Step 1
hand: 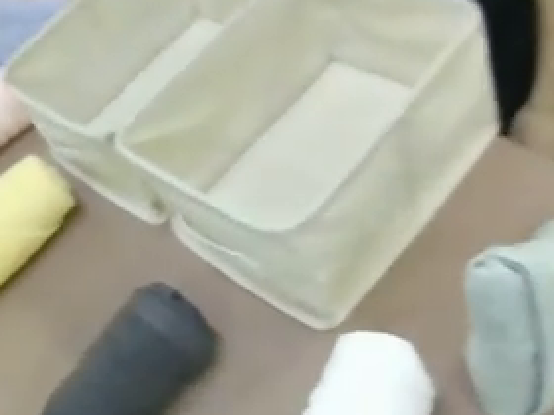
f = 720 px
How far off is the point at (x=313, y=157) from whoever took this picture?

roughly 72.7cm

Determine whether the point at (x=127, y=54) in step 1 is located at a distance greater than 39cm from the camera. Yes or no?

yes

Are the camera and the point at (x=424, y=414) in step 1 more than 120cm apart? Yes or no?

no

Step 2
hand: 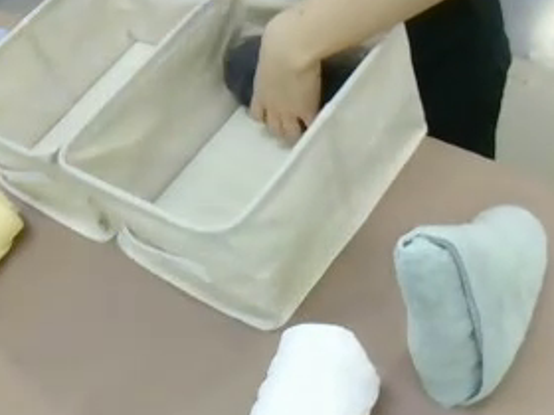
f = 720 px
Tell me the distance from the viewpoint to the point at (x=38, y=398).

roughly 64.3cm

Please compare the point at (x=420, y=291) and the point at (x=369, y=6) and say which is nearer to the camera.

the point at (x=420, y=291)

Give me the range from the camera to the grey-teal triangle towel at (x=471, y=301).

roughly 43.4cm

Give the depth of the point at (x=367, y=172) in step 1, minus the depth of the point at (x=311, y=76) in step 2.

-11.5cm

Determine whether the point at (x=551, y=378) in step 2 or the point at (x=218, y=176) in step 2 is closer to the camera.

the point at (x=551, y=378) in step 2

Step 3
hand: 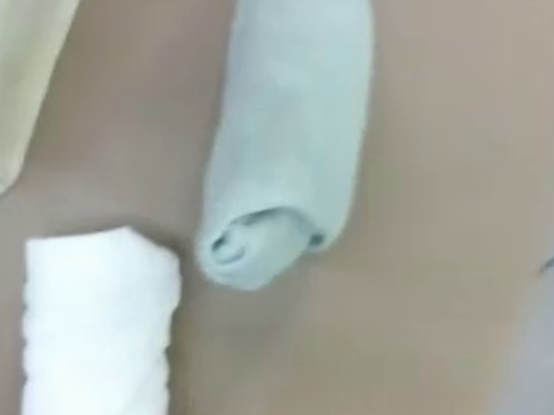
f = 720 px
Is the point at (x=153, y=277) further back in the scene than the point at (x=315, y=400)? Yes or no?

no

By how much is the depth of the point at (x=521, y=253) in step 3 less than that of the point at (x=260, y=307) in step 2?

18.3cm

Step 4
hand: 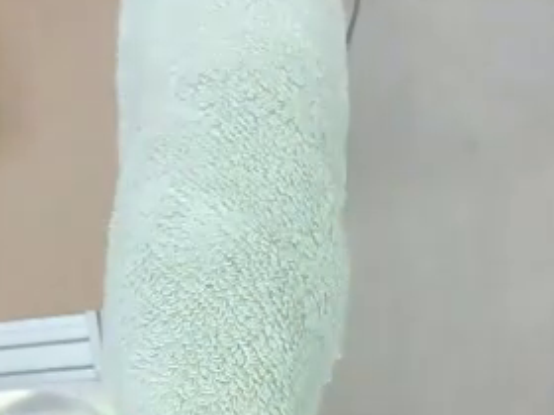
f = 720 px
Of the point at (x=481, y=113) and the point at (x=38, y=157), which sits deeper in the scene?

the point at (x=481, y=113)

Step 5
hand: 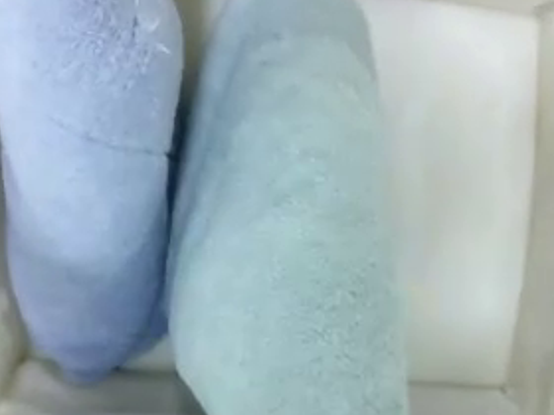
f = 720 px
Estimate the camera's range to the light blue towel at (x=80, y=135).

roughly 23.2cm

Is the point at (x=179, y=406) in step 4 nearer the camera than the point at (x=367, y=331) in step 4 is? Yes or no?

yes

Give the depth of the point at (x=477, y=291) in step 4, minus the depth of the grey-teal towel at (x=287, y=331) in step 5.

129.0cm

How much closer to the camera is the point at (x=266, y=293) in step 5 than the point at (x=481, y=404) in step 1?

29.7cm

